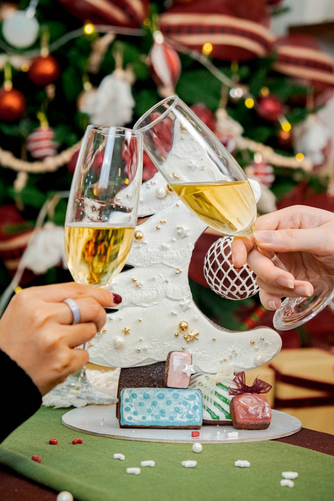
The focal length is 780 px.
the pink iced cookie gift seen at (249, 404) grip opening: 0.036 m
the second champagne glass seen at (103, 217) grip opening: 0.055 m
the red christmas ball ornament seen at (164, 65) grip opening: 0.051 m
